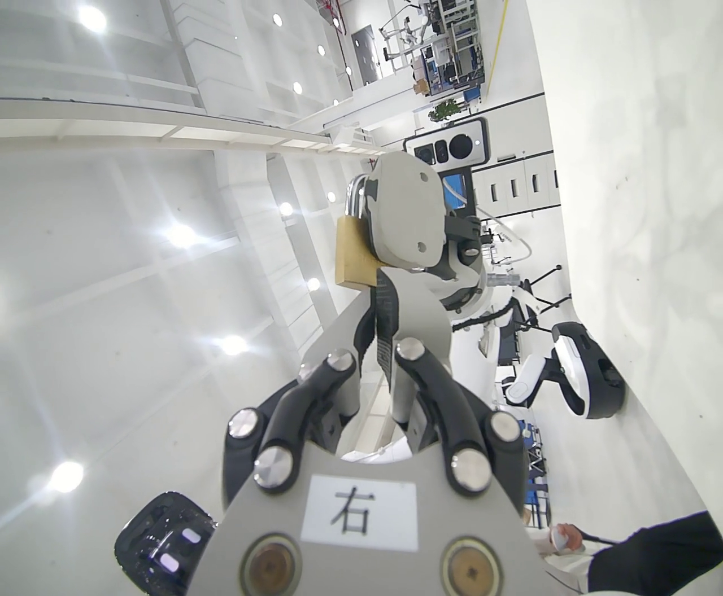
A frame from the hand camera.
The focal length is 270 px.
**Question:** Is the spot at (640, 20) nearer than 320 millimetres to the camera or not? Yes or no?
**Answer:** Yes.

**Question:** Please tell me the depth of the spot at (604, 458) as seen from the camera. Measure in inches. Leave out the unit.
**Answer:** 84.9

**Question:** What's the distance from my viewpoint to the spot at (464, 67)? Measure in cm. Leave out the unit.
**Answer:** 488.0

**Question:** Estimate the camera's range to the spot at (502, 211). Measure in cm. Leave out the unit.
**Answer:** 176.0

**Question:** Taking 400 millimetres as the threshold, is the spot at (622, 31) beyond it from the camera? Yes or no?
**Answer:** No.

